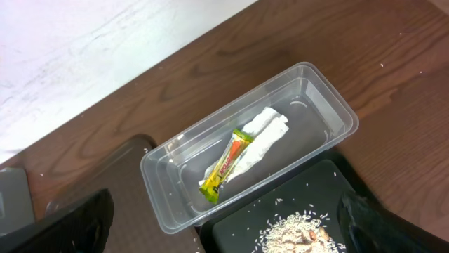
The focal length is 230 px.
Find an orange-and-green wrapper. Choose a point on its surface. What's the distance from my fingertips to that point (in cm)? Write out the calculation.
Where the fingertips would meet: at (221, 209), depth ≈ 9.5 cm
Orange-and-green wrapper: at (240, 140), depth ≈ 42.3 cm
Ahead = object depth - fingertip depth = 42.3 - 9.5 = 32.8 cm
Right of the fingertips ≈ 3.5 cm
Down from the fingertips ≈ -0.6 cm
Distance = √(ahead² + right² + down²) = √(32.8² + 3.5² + (-0.6)²) = 33.0 cm
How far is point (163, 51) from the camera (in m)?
0.539
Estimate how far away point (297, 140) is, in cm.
41.4
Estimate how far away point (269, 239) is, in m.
0.382
